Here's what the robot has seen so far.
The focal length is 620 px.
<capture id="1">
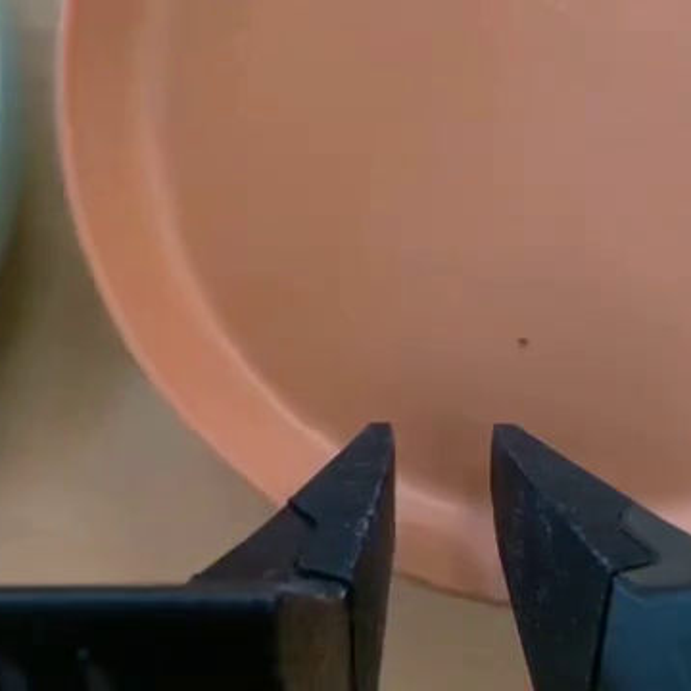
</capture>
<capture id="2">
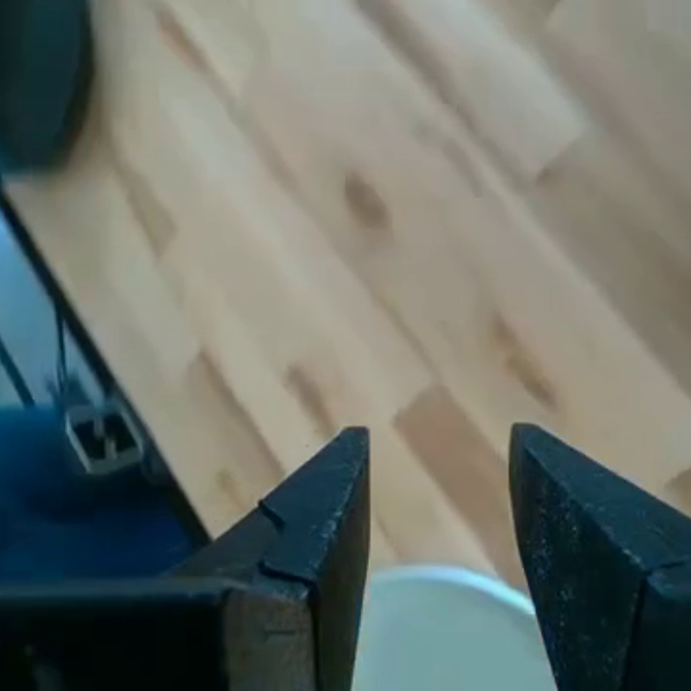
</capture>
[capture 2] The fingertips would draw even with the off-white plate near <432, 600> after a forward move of 0.171m.
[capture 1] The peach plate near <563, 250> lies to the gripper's right.
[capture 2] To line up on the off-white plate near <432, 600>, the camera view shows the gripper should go down.
